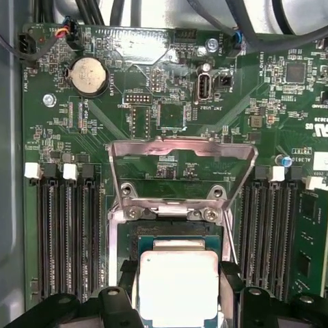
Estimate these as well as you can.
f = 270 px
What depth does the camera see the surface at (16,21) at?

About 0.152 metres

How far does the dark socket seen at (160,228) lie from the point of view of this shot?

About 0.156 metres

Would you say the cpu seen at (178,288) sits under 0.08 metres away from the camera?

No

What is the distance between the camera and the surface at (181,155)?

About 0.167 metres

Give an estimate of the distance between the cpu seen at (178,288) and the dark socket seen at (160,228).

About 0.033 metres

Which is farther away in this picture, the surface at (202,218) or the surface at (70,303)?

The surface at (202,218)

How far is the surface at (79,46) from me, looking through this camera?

About 0.155 metres

